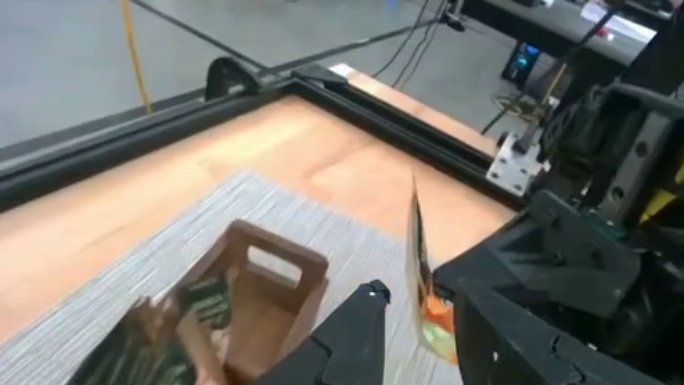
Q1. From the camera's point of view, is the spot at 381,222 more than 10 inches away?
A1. Yes

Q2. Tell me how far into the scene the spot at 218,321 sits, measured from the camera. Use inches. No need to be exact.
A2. 8

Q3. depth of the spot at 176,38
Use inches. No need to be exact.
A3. 107

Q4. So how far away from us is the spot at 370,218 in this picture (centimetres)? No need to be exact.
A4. 44

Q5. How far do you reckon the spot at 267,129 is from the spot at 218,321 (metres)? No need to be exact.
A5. 0.34

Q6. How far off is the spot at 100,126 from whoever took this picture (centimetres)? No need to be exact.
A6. 183

